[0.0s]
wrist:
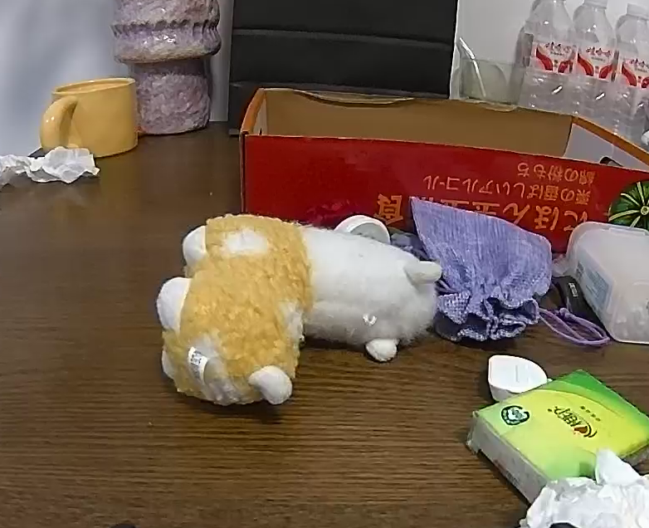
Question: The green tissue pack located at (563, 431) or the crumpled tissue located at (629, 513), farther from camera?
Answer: the green tissue pack

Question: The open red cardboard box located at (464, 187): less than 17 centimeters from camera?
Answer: no

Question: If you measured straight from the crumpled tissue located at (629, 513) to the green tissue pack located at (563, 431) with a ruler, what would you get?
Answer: 5.7 centimeters

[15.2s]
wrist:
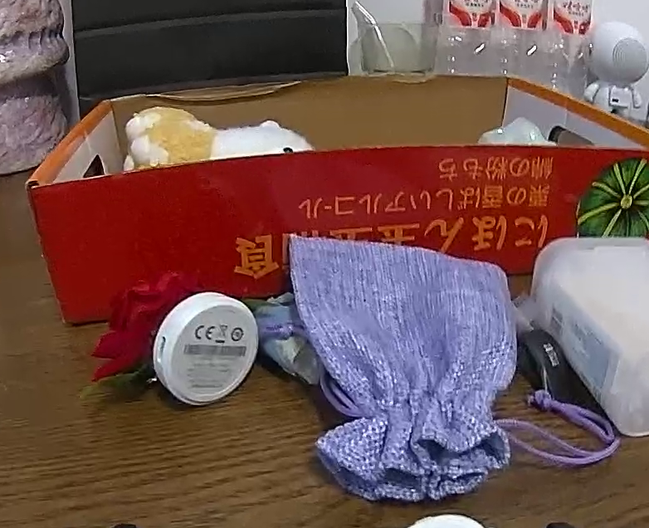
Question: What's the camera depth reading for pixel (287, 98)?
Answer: 47.4 centimeters

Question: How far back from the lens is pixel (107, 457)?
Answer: 19.9 centimeters

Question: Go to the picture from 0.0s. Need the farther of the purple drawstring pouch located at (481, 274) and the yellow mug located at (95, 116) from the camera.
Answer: the yellow mug

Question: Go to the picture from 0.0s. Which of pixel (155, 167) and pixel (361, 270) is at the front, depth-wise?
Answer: pixel (361, 270)

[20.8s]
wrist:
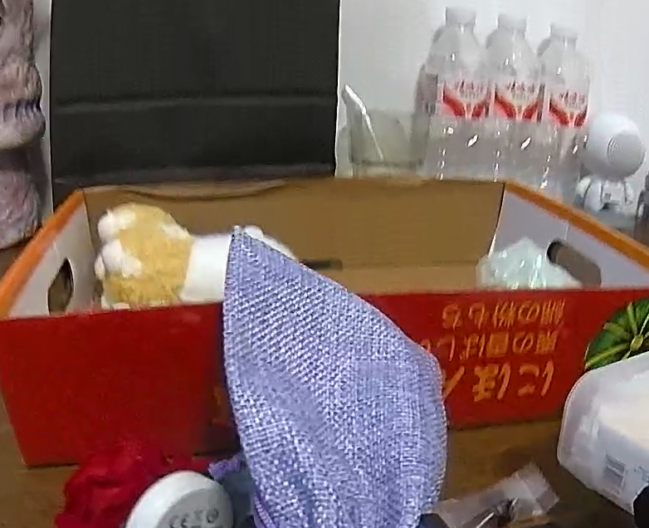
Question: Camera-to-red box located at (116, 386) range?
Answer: 22.9 centimeters

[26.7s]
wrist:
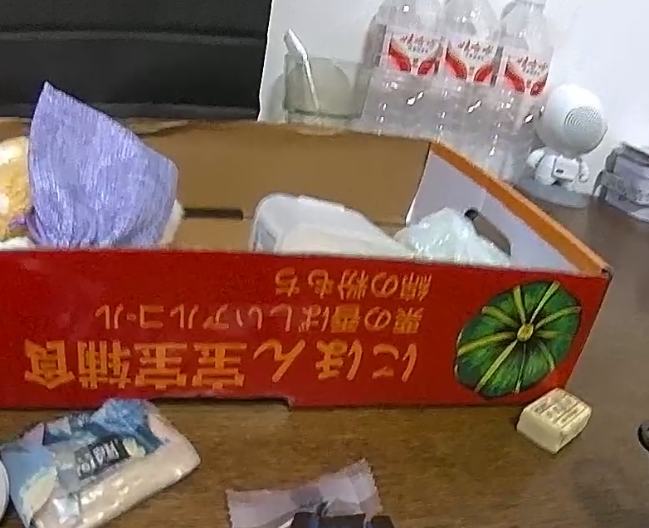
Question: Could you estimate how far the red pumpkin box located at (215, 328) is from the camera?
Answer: 22.3 centimeters

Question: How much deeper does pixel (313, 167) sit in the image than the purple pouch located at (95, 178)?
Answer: 13.2 centimeters

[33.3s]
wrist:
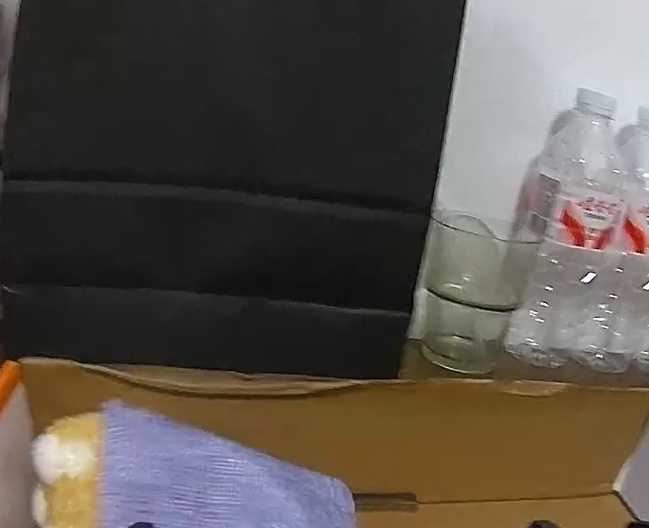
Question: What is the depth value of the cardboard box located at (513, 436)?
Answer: 29.0 centimeters

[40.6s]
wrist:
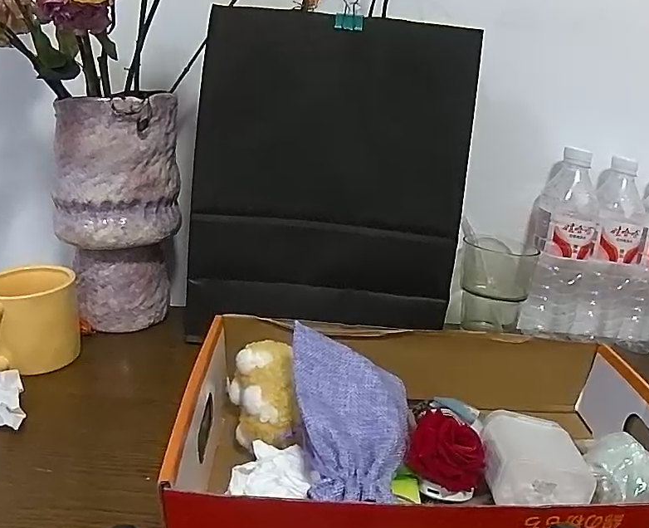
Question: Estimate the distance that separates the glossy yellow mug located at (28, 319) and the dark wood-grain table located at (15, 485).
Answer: 17.6 centimeters

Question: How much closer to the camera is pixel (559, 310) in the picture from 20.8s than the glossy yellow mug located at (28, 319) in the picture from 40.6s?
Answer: 24.1 centimeters

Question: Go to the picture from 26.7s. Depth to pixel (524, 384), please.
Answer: 26.9 centimeters

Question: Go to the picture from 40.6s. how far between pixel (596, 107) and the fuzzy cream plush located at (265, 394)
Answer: 51.8 centimeters

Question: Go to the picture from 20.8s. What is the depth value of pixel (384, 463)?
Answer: 14.6 centimeters

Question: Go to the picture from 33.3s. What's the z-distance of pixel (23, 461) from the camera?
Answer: 23.0 centimeters

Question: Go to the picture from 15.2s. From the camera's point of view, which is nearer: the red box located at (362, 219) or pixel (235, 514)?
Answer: pixel (235, 514)

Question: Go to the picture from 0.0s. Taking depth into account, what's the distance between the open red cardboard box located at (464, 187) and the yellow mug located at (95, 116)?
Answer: 40.8 centimeters

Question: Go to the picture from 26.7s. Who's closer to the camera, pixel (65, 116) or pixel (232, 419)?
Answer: pixel (232, 419)

